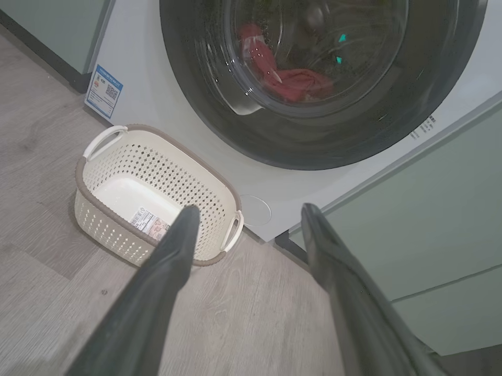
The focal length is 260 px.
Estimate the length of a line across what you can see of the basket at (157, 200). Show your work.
Physical size ≈ 26.7 cm
Endpoints: (117, 254), (192, 154)
Apparent size = √((192 − 117)² + (254 − 154)²) = 125 px
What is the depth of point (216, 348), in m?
0.554
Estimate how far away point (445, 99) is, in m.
0.447
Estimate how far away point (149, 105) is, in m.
0.596
